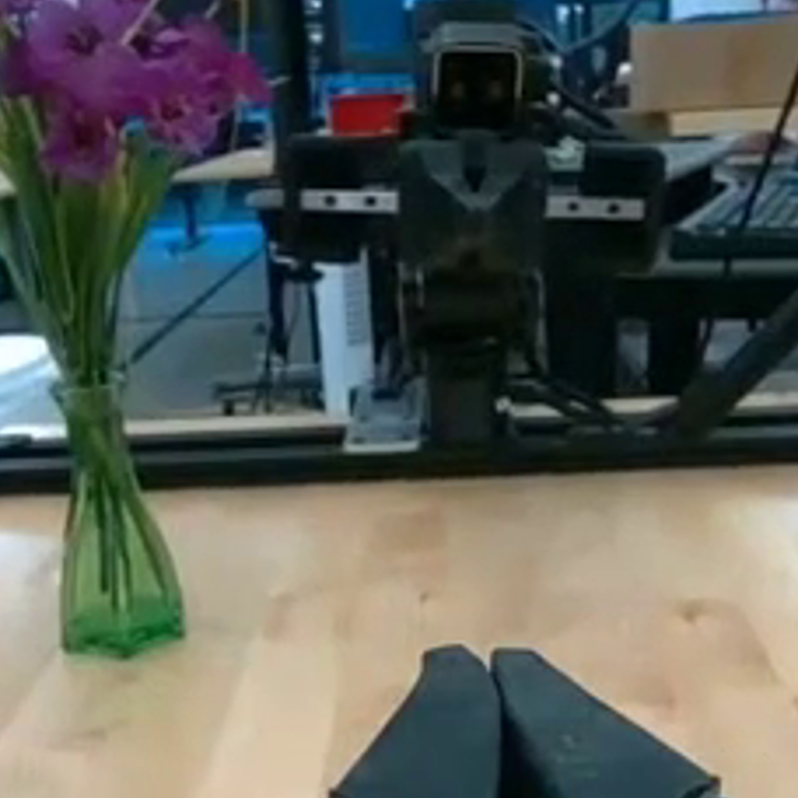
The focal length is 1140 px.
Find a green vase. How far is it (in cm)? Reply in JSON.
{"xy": [120, 582], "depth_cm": 54.3}
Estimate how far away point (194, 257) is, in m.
5.22
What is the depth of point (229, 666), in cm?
52.8
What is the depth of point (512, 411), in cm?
79.5
